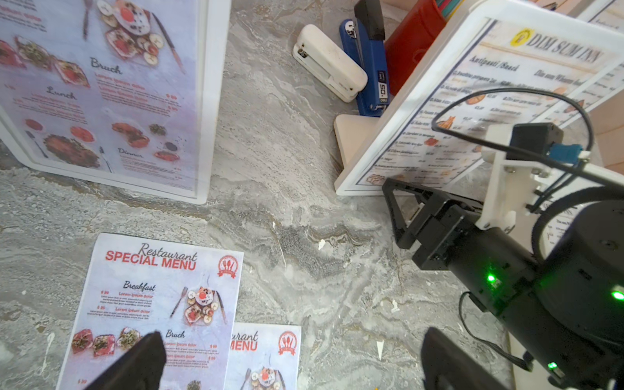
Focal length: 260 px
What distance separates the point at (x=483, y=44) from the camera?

Around 18.6 centimeters

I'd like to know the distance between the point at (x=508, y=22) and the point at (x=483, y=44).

Around 1.5 centimeters

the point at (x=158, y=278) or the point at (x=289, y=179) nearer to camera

The point at (x=158, y=278)

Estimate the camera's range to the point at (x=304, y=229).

Around 31.1 centimeters

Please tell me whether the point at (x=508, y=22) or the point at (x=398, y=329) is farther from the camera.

The point at (x=398, y=329)

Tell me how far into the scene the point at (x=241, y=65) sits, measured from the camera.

Around 32.8 centimeters

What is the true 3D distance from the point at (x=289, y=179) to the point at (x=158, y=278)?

Around 16.9 centimeters

